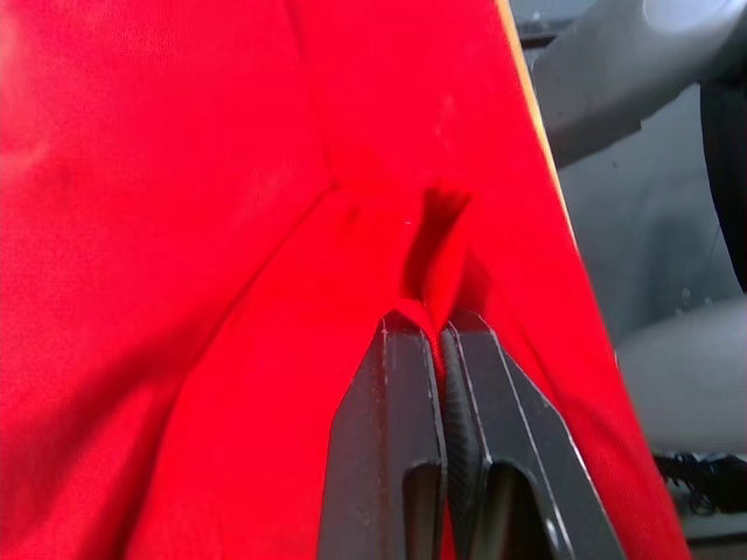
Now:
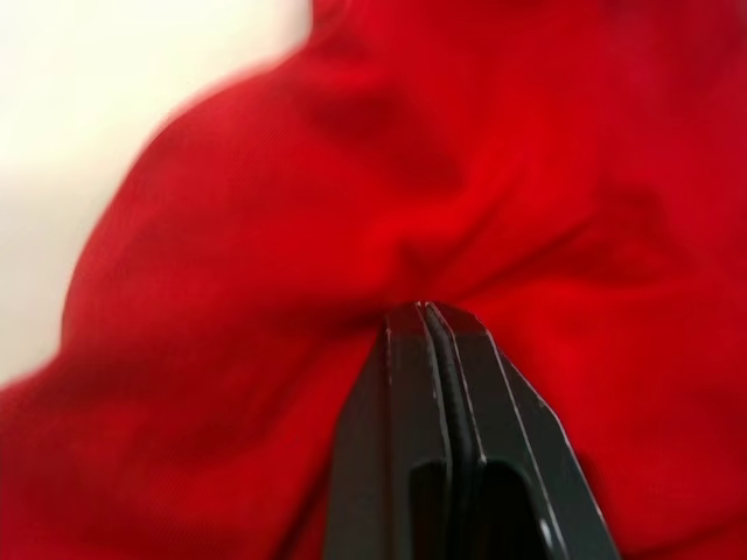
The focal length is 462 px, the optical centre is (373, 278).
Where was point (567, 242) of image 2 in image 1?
[274, 257]
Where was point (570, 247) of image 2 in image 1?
[278, 261]
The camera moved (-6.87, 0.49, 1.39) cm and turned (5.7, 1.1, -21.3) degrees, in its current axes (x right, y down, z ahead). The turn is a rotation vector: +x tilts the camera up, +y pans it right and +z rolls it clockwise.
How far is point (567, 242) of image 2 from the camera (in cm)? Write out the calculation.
Same point in image 1: (274, 257)
Lens distortion: small
Corrected for the turn = (274, 257) rotated by (-5.7, -1.1, 21.3) degrees = (271, 266)
Shift in x = 271 - 567 = -296 px
Pixels from centre = 271 - 373 = -102 px
Depth = (focal length * move right - pixels from centre * move ahead) / shift = (462 * (-6.87) - (-102) * 1.39) / (-296) = (-3173.94 - (-141.78)) / (-296) = -3032.16 / (-296) = 10.2 cm
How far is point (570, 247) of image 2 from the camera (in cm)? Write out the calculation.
Same point in image 1: (278, 261)
Lens distortion: small
Corrected for the turn = (278, 261) rotated by (-5.7, -1.1, 21.3) degrees = (273, 271)
Shift in x = 273 - 570 = -297 px
Pixels from centre = 273 - 373 = -100 px
Depth = (focal length * move right - pixels from centre * move ahead) / shift = (462 * (-6.87) - (-100) * 1.39) / (-297) = (-3173.94 - (-139)) / (-297) = -3034.94 / (-297) = 10.2 cm
